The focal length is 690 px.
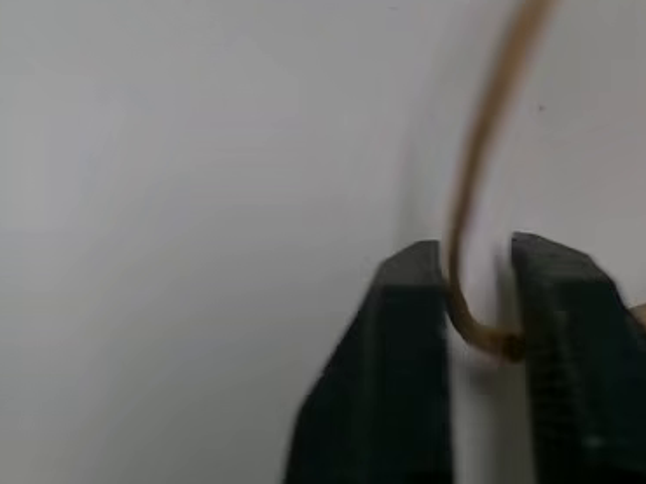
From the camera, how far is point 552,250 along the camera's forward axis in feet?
0.279

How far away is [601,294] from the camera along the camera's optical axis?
74mm

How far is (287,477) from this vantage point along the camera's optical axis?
6.5cm

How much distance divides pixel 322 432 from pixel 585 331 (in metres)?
0.029

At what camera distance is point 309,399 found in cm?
7.1

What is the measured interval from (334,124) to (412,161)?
0.014 m

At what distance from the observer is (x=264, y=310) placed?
101mm

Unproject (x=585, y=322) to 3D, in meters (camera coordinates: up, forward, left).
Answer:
(-0.009, 0.070, -0.028)

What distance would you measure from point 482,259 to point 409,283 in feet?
0.093

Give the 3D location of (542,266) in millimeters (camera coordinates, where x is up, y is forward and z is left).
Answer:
(-3, 80, -26)

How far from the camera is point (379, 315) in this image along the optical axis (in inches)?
2.96

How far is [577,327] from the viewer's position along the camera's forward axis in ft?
0.228

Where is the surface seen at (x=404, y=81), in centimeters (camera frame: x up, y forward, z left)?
(2.7, 11.4, -1.4)

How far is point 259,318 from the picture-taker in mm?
100

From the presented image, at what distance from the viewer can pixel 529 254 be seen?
0.278 ft
